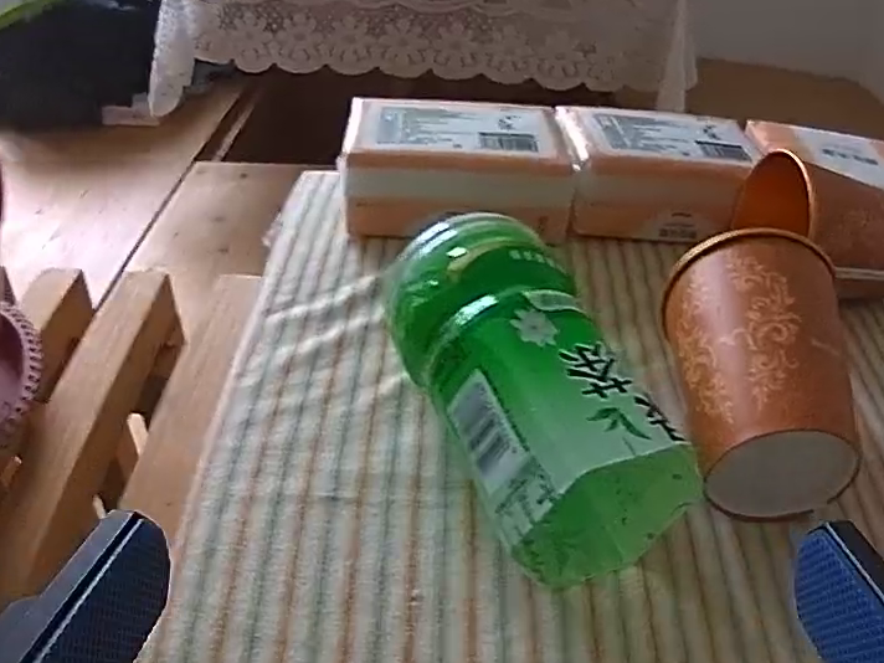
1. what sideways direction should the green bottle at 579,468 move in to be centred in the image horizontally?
left
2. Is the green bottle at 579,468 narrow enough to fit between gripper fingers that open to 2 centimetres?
no
